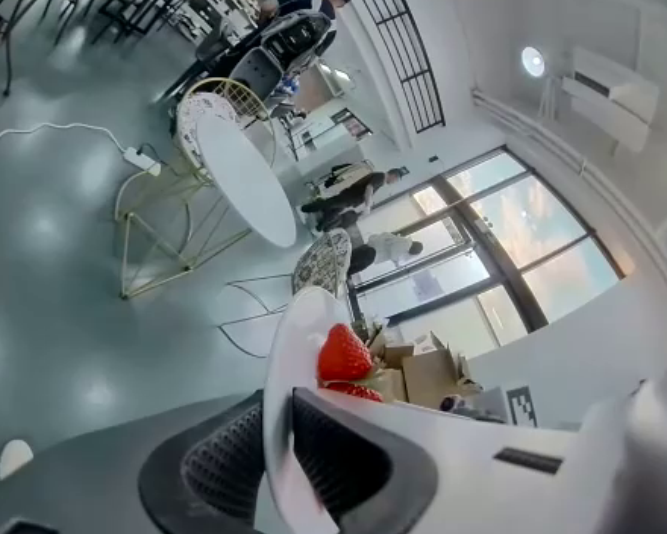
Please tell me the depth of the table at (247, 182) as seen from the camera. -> 0.634 m
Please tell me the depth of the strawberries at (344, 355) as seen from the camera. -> 0.141 m
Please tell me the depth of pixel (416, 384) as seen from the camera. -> 2.413 m
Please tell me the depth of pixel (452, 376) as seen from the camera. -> 2.327 m
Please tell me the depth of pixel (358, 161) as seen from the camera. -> 5.200 m
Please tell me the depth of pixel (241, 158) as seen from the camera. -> 0.666 m
